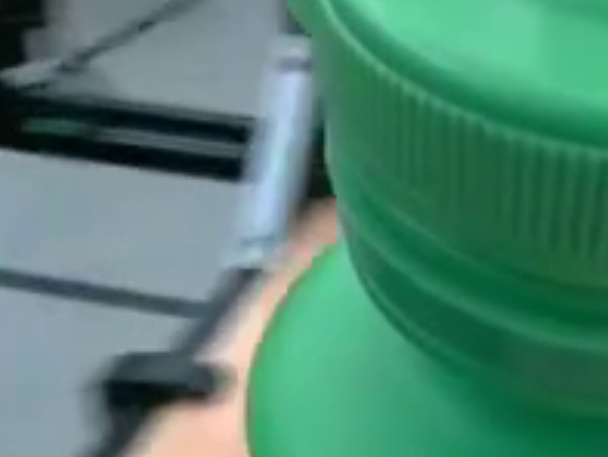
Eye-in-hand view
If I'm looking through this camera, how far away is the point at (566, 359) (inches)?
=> 2.7 inches
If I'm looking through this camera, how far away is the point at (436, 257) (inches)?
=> 2.8 inches
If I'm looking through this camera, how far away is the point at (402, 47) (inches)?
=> 2.5 inches
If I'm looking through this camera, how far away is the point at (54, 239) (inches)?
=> 95.9 inches
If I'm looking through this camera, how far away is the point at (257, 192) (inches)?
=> 24.9 inches
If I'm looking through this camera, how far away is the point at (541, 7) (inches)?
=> 2.5 inches
